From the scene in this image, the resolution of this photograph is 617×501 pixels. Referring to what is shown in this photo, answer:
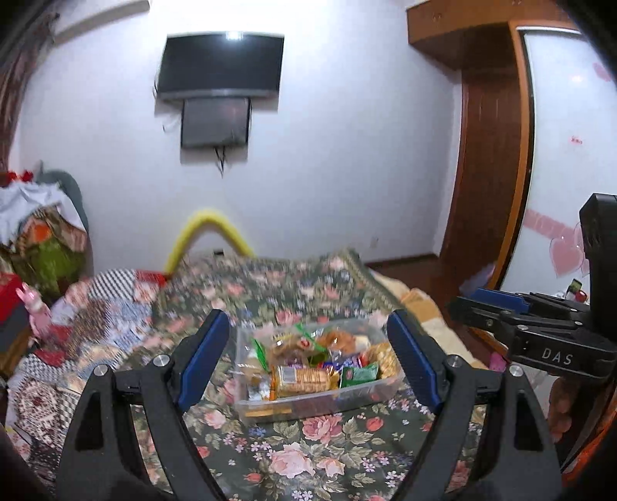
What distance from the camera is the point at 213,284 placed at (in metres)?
0.586

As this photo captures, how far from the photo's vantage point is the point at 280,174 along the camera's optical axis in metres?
1.435

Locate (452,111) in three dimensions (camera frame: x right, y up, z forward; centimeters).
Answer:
(138.0, 133.1, 169.5)

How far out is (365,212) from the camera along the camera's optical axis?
1.779 metres

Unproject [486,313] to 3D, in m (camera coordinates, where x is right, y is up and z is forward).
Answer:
(0.117, -0.043, 0.121)

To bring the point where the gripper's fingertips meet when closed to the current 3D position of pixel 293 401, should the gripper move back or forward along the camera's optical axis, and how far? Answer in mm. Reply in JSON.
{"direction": "forward", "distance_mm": 135}

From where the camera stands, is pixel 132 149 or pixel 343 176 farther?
pixel 343 176

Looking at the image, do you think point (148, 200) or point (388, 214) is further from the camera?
point (388, 214)

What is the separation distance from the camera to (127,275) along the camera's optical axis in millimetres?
727

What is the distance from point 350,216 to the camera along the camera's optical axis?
1.745 metres

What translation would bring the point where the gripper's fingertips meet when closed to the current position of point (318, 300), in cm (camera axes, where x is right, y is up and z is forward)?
(2.4, -9.7, 47.1)

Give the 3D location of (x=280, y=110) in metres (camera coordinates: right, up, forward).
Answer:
(-0.175, 0.849, 1.270)

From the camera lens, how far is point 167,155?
44.58 inches

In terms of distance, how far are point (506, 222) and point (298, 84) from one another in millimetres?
1865

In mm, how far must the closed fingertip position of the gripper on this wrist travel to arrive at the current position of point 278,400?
207

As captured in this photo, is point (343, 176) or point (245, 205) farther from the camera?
point (343, 176)

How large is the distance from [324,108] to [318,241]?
0.940m

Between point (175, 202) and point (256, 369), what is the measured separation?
51.03 inches

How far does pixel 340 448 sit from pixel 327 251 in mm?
1577

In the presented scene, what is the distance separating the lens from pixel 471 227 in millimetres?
1778

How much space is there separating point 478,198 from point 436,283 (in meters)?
0.853

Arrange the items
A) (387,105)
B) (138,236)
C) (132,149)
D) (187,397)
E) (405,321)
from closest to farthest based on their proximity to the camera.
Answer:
(187,397)
(405,321)
(132,149)
(138,236)
(387,105)

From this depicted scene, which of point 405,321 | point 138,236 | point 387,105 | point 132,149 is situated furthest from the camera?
point 387,105

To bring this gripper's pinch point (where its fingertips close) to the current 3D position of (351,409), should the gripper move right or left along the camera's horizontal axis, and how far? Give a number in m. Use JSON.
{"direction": "right", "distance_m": 0.066}

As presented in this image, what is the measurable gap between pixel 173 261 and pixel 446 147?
8.081 ft

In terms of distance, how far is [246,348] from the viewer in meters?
0.367

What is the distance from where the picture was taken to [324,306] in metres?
0.569
